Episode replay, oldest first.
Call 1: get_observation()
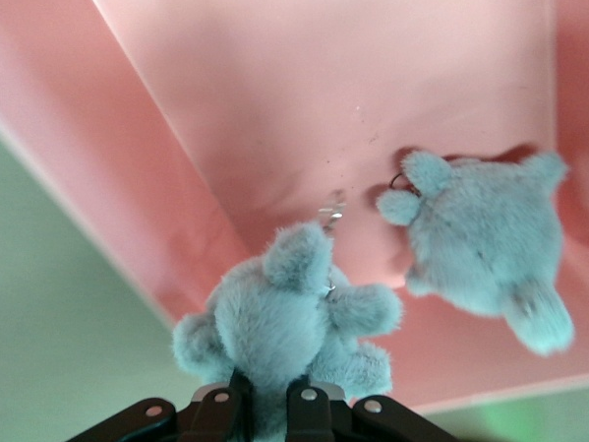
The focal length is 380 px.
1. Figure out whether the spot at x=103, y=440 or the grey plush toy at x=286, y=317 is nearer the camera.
The spot at x=103, y=440.
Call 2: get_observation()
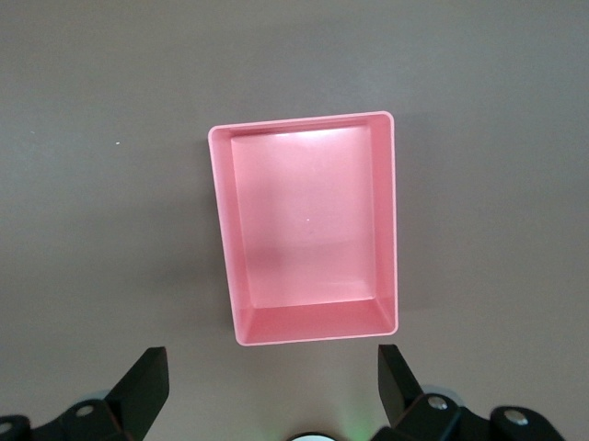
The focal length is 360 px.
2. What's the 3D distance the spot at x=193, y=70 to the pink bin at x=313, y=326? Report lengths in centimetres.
About 43.2 cm.
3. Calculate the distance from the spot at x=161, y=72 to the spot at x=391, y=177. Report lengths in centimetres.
About 37.4 cm.
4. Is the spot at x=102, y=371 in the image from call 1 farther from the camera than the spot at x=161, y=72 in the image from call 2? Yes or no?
No.
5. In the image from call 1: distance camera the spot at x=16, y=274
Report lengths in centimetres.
About 30.7 cm.
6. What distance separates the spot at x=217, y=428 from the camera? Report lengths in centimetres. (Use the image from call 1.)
About 9.7 cm.
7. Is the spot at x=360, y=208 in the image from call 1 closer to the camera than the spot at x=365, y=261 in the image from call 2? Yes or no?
Yes.
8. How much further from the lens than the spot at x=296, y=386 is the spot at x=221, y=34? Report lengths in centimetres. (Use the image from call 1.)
About 7.9 cm.
